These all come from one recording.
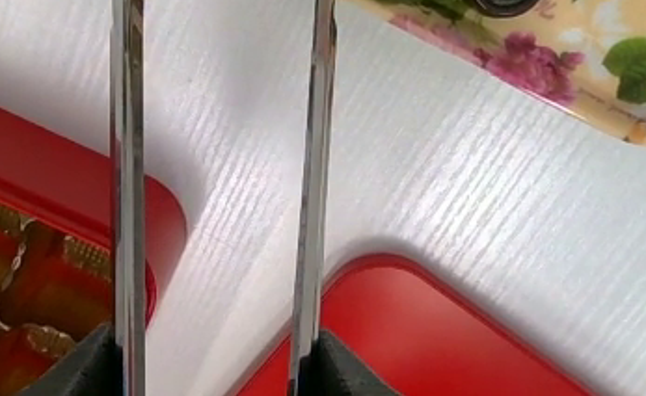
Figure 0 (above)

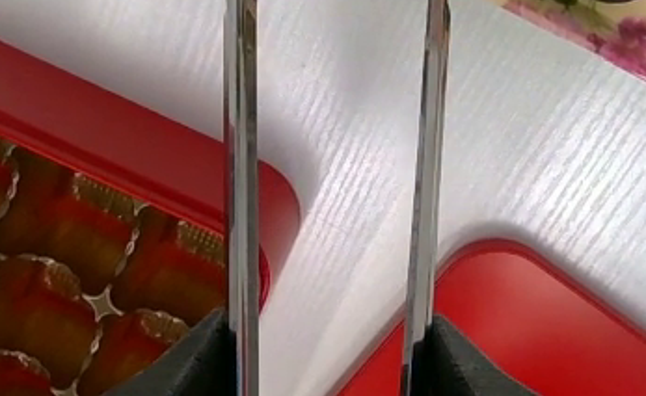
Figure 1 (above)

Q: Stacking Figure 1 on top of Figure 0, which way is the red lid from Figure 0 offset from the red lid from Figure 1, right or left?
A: Left
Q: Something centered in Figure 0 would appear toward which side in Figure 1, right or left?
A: Right
